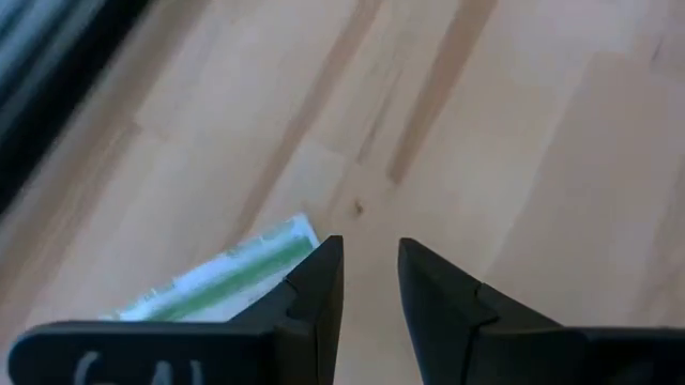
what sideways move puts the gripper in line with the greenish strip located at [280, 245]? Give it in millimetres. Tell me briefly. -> Probably 33 millimetres left.
